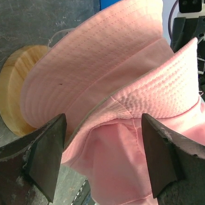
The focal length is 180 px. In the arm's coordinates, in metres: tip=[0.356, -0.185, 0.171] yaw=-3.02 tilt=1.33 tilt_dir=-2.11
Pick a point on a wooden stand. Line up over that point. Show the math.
Wooden stand: pixel (11, 98)
Where the gripper would land: (102, 116)
Error right in the picture ≈ 0.036 m, ignoring height (the point only appears left of the landing spot because of the viewpoint)
Error up in the picture ≈ 0.013 m
Picture right, in the arm's axes = (cos(yaw), sin(yaw)) = (cos(-3.02), sin(-3.02)) = (-0.993, -0.121)
Picture up, in the arm's axes = (-sin(yaw), cos(yaw)) = (0.121, -0.993)
Move = error right × picture right + error up × picture up = 0.036 × (-0.993, -0.121) + 0.013 × (0.121, -0.993) = (-0.034, -0.017) m
New position = tip + move = (0.356, -0.185) + (-0.034, -0.017) = (0.322, -0.202) m
Length of the move = √((-0.034)² + (-0.017)²) = 0.038 m
Already lined up (within 0.02 m)? 0.038 ≥ 0.02, so no
